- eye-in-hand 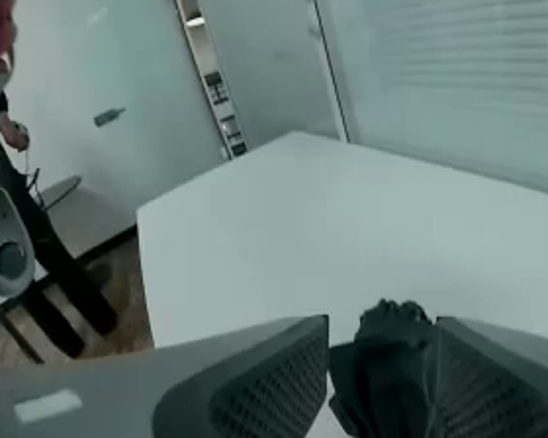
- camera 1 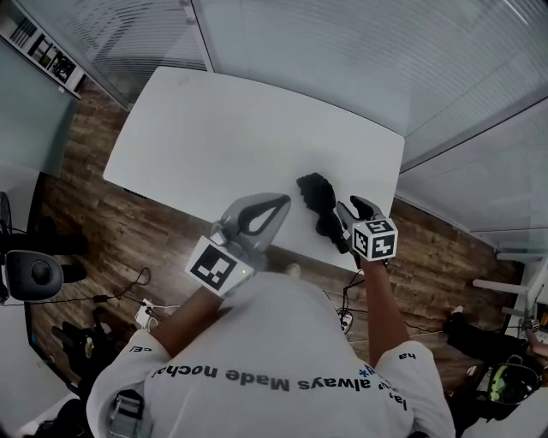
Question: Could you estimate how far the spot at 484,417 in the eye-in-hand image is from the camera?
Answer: Approximately 2.8 inches

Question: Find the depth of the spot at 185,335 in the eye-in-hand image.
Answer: Approximately 17.6 inches

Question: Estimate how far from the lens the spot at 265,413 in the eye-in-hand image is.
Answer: Approximately 3.5 inches

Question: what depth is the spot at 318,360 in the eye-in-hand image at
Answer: Approximately 4.3 inches

